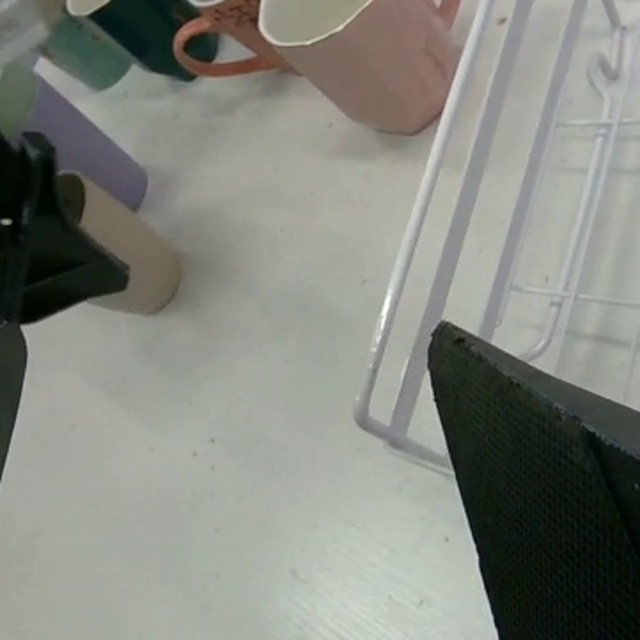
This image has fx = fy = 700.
left/right shift for the salmon mug at column 318, row 11 (cm; count right as positive): 5
tool tip to the dish rack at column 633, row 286 (cm): 25
the salmon mug at column 318, row 11 along-axis offset from the fingertips (cm): 28
